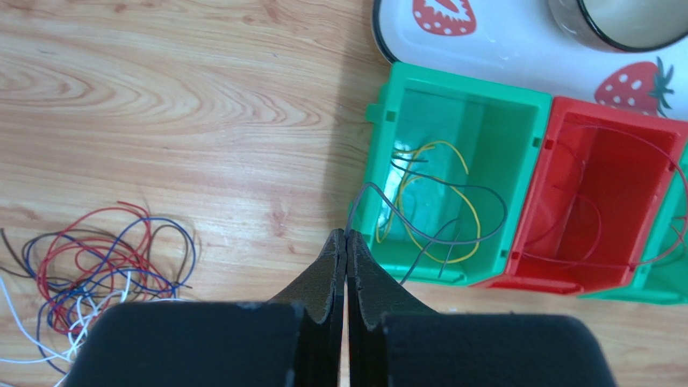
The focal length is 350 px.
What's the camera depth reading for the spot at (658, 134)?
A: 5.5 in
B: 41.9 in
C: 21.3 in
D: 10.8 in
D: 10.8 in

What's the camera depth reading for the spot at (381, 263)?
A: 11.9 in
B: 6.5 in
A: 11.9 in

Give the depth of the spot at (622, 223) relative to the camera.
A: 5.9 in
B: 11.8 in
B: 11.8 in

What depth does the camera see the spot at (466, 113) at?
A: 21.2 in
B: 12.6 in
B: 12.6 in

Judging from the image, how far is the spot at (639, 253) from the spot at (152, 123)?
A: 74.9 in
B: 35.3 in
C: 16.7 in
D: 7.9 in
C: 16.7 in

